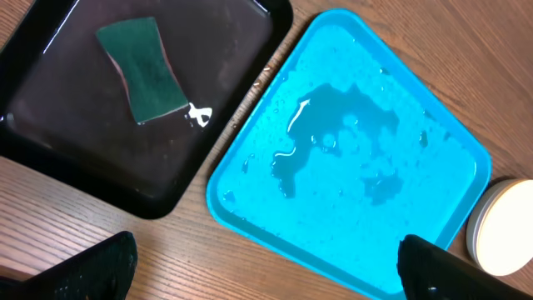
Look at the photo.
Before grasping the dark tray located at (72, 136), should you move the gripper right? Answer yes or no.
No

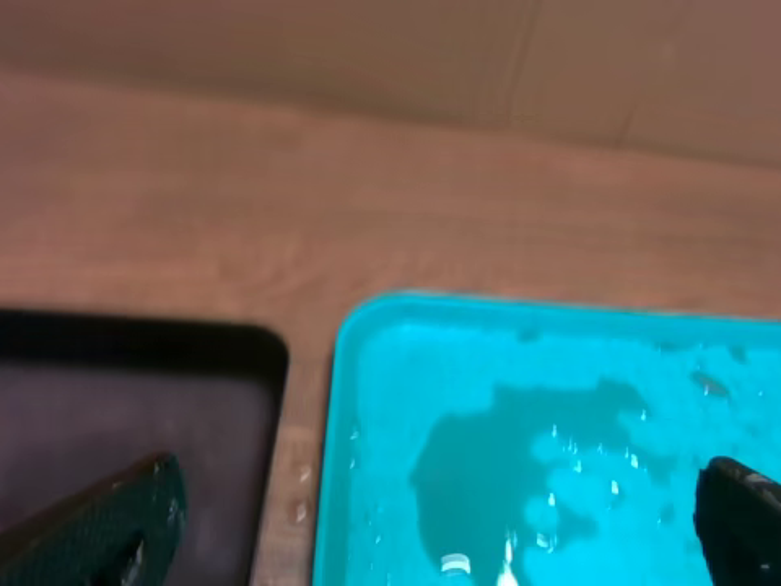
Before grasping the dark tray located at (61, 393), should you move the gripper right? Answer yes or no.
No

